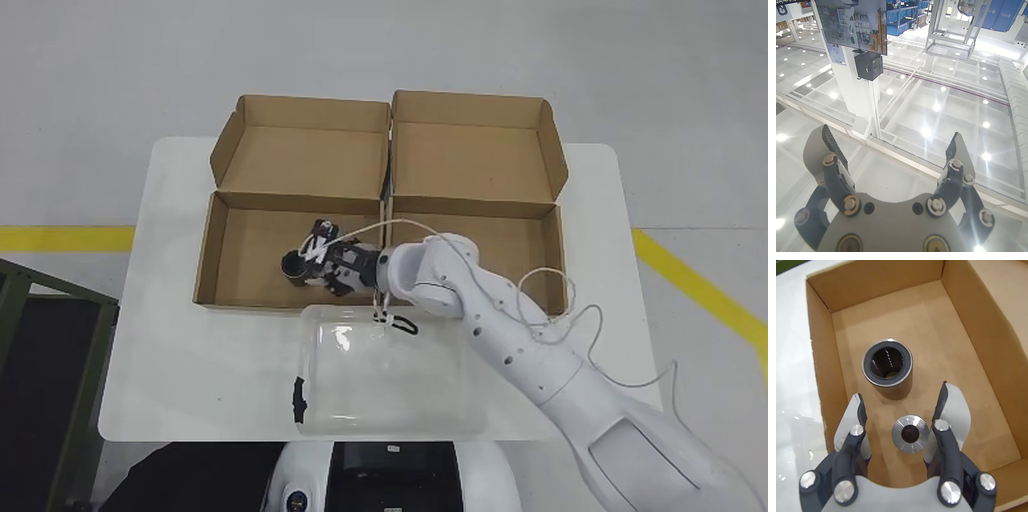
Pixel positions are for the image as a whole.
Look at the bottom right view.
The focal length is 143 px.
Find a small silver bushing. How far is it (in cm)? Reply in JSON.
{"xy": [910, 434], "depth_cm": 13.9}
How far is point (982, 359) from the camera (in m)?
0.192
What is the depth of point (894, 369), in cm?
17.9
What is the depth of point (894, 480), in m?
0.176
